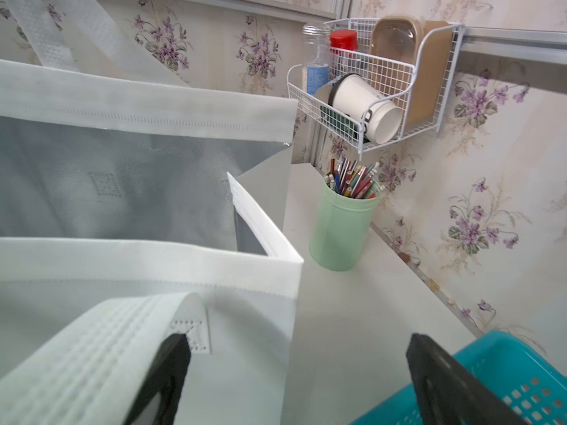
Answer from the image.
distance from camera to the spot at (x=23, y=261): 9.9 centimeters.
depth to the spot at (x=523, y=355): 26.0 centimeters.
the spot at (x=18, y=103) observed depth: 17.7 centimeters.
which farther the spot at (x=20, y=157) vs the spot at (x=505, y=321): The spot at (x=505, y=321).
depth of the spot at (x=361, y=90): 40.3 centimeters.
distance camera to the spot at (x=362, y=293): 43.0 centimeters.
